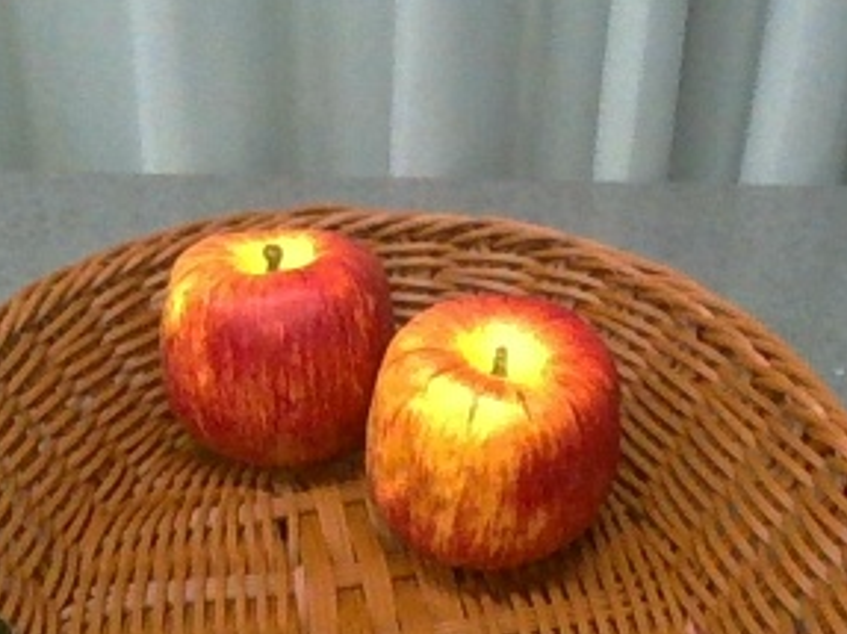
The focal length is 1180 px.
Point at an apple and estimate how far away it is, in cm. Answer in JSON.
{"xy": [494, 423], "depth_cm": 28.7}
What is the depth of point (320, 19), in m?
0.63
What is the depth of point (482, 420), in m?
0.29
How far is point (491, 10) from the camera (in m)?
0.61
